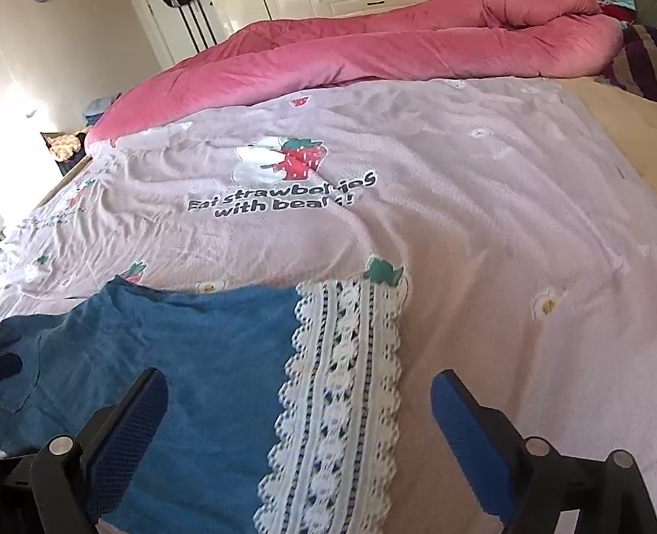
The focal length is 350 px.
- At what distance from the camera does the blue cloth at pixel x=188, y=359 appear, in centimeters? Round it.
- 24 cm
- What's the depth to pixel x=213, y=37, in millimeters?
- 2714 mm
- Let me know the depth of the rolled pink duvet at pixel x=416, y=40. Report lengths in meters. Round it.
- 0.61 m
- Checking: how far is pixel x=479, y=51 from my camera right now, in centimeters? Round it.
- 59 cm
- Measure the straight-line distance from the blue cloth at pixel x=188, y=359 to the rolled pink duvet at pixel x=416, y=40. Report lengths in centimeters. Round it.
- 73 cm
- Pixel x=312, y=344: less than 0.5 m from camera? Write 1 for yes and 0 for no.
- 1
